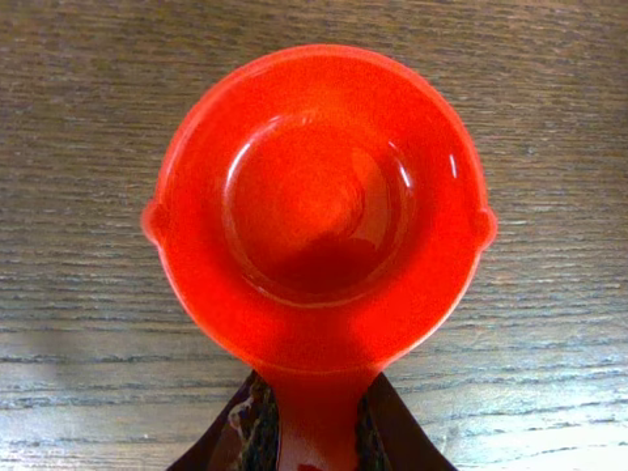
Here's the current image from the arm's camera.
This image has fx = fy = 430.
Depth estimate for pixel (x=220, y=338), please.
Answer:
0.08 m
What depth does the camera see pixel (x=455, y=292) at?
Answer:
0.08 m
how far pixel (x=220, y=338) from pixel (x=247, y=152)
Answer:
0.04 m
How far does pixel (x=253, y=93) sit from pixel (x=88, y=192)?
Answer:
0.05 m
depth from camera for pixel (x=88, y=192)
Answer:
0.10 m
